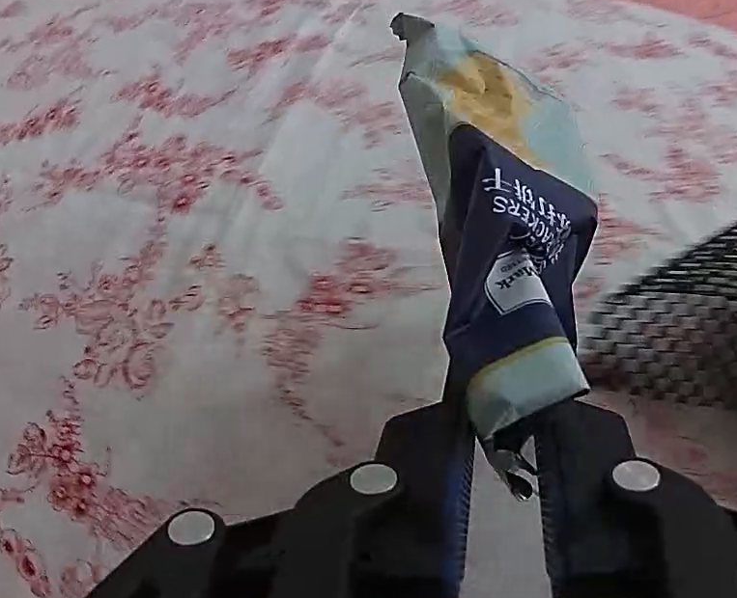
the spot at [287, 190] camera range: 23.5 centimetres
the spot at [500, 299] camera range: 10.1 centimetres
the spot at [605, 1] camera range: 36.5 centimetres
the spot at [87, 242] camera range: 21.6 centimetres
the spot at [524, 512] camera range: 15.7 centimetres
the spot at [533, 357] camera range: 9.4 centimetres
